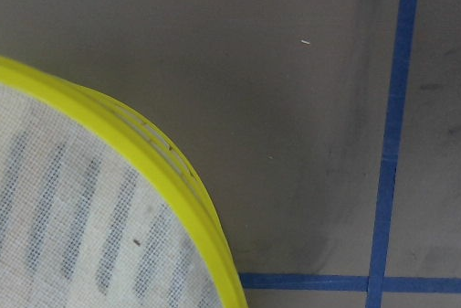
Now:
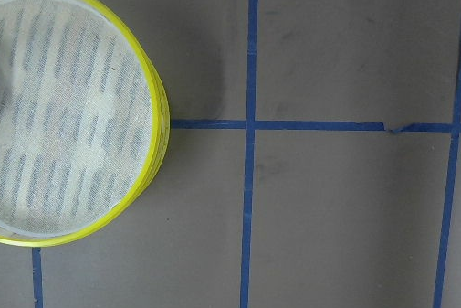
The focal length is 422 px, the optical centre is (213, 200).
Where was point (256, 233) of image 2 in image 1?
out of view
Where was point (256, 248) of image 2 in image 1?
out of view
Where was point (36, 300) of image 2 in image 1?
out of view
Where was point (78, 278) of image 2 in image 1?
out of view
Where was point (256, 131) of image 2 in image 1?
[385, 294]
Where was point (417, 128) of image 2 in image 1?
out of view
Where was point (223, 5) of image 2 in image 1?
[344, 71]
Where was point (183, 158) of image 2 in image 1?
out of view
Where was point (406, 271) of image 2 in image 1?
out of view
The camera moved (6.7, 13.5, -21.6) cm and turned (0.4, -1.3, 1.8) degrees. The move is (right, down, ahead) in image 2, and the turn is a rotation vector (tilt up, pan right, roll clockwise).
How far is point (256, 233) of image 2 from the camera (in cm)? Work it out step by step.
Same point in image 1: out of view, so can't triangulate
Estimated depth ≈ 49.5 cm
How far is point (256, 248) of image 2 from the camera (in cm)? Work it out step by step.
Same point in image 1: out of view, so can't triangulate
Estimated depth ≈ 49.8 cm
